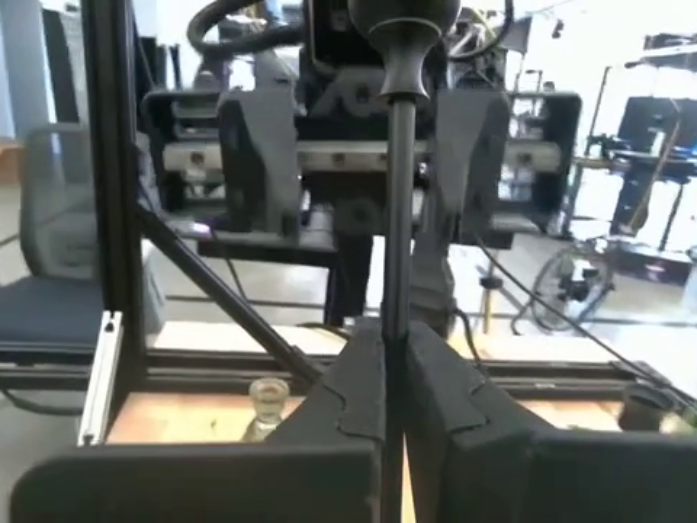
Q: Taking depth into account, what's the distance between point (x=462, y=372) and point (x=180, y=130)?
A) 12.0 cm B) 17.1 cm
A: B) 17.1 cm
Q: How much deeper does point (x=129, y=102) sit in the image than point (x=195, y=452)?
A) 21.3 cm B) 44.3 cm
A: B) 44.3 cm
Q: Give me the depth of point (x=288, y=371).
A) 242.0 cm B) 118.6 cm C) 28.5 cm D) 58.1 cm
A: D) 58.1 cm
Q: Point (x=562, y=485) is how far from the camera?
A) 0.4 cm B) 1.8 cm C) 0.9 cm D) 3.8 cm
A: D) 3.8 cm
